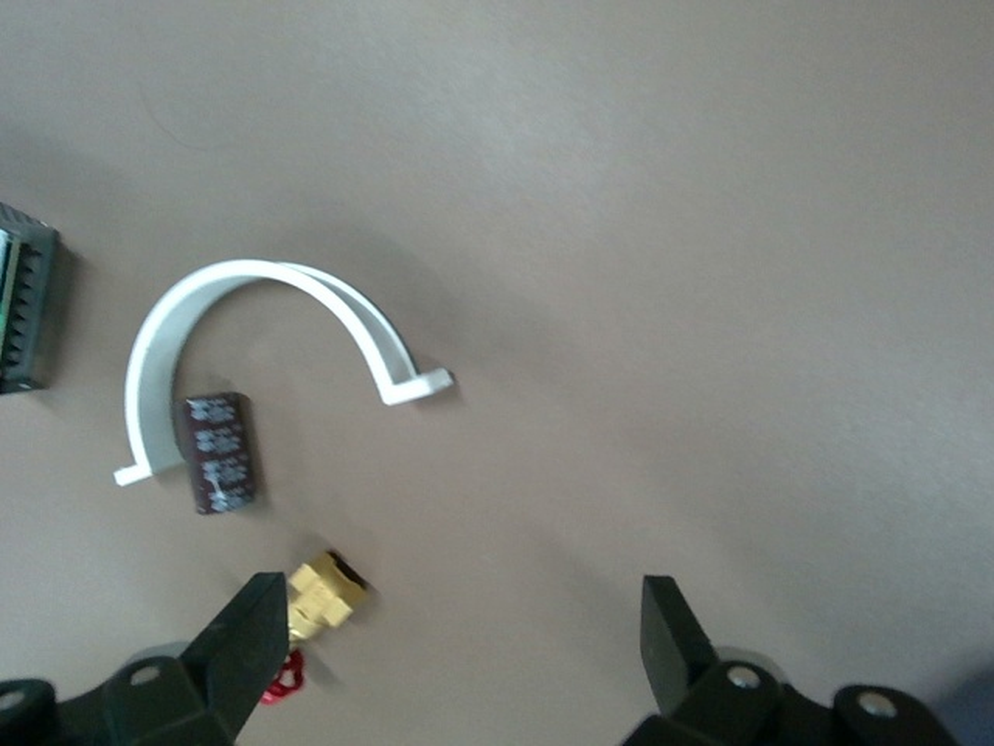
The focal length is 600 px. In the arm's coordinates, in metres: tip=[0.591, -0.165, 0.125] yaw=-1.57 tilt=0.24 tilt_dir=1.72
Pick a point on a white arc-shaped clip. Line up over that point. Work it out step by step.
White arc-shaped clip: at (152, 373)
Spot straight below the gripper: (546, 474)
Gap right in the image ≈ -0.214 m
Gap up in the image ≈ 0.048 m
Image right, in the arm's axes = (cos(yaw), sin(yaw)) = (cos(-1.57), sin(-1.57)) = (0.001, -1.000)
Image up, in the arm's axes = (-sin(yaw), cos(yaw)) = (1.000, 0.001)
Move = gap right × image right + gap up × image up = -0.214 × (0.001, -1.000) + 0.048 × (1.000, 0.001) = (0.048, 0.214) m
New position = tip + move = (0.591, -0.165) + (0.048, 0.214) = (0.639, 0.049) m
Length of the move = √(0.048² + 0.214²) = 0.219 m
Lined up already (within 0.02 m)? 0.219 ≥ 0.02, so no
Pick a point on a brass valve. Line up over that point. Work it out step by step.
Brass valve: at (323, 596)
Spot straight below the gripper: (546, 474)
Gap right in the image ≈ -0.112 m
Gap up in the image ≈ -0.064 m
Image right, in the arm's axes = (cos(yaw), sin(yaw)) = (cos(-1.57), sin(-1.57)) = (0.001, -1.000)
Image up, in the arm's axes = (-sin(yaw), cos(yaw)) = (1.000, 0.001)
Move = gap right × image right + gap up × image up = -0.112 × (0.001, -1.000) + (-0.064) × (1.000, 0.001) = (-0.064, 0.112) m
New position = tip + move = (0.591, -0.165) + (-0.064, 0.112) = (0.527, -0.053) m
Length of the move = √((-0.064)² + 0.112²) = 0.129 m
Lined up already (within 0.02 m)? 0.129 ≥ 0.02, so no
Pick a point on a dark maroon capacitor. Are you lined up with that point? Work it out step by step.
Dark maroon capacitor: at (218, 451)
Spot straight below the gripper: (546, 474)
Gap right in the image ≈ -0.168 m
Gap up in the image ≈ 0.009 m
Image right, in the arm's axes = (cos(yaw), sin(yaw)) = (cos(-1.57), sin(-1.57)) = (0.001, -1.000)
Image up, in the arm's axes = (-sin(yaw), cos(yaw)) = (1.000, 0.001)
Move = gap right × image right + gap up × image up = -0.168 × (0.001, -1.000) + 0.009 × (1.000, 0.001) = (0.009, 0.168) m
New position = tip + move = (0.591, -0.165) + (0.009, 0.168) = (0.600, 0.003) m
Length of the move = √(0.009² + 0.168²) = 0.168 m
Lined up (within 0.02 m)? 0.168 ≥ 0.02, so no
